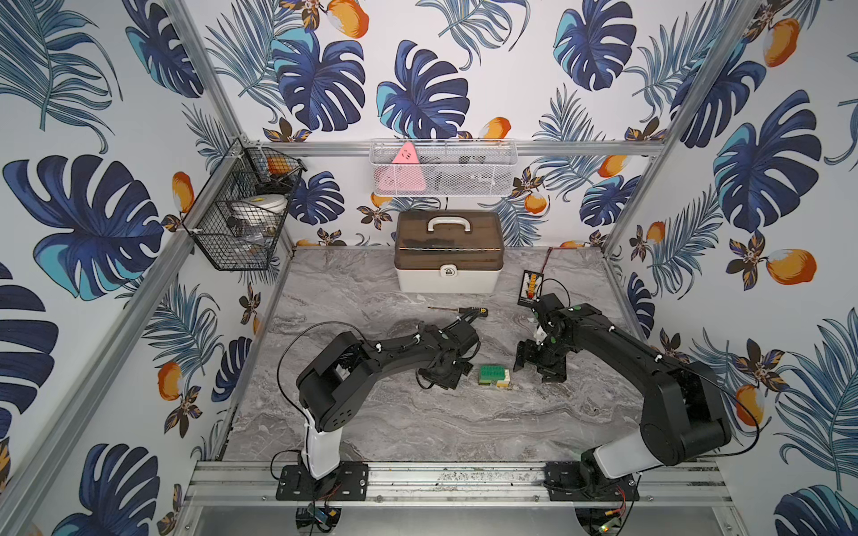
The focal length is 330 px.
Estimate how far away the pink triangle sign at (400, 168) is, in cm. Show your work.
True span ≈ 12.2 cm
Opposite edges: (400, 145), (400, 191)
Apparent span = 191 - 145 = 46 px
Depth = focal length * true span / apparent span = 330 * 12.2 / 46 = 87.5 cm
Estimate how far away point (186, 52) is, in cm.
75.4
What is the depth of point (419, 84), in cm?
83.2
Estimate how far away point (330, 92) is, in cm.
84.8
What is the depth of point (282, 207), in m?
0.84
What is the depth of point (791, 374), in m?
0.61
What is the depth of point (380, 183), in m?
0.92
